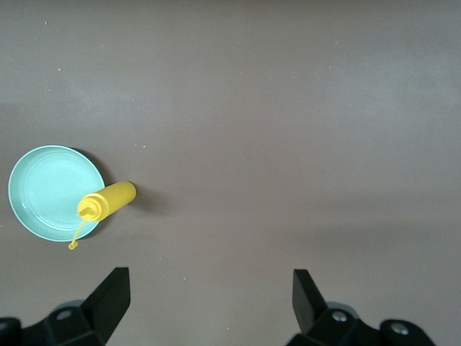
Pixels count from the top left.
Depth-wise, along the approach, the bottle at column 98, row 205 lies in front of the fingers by 0.271 m.
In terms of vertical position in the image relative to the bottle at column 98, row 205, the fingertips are further down.
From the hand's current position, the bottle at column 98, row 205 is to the left.
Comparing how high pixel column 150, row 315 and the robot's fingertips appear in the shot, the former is lower.
